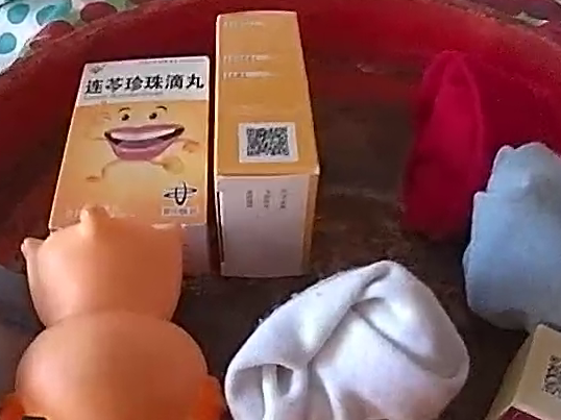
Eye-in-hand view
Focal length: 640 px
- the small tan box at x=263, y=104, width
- Around 2.9 centimeters, I'd say.
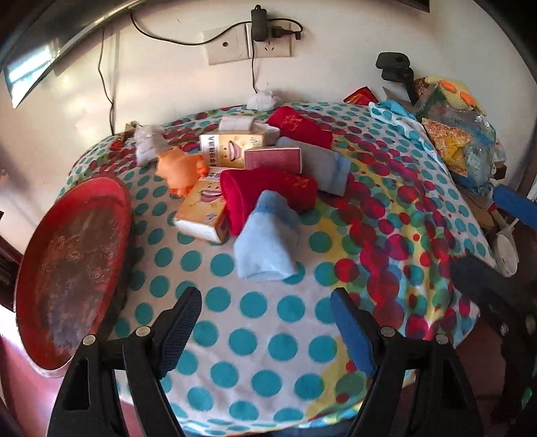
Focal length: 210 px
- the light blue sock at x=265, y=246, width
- Around 5.0 centimeters, I'd say.
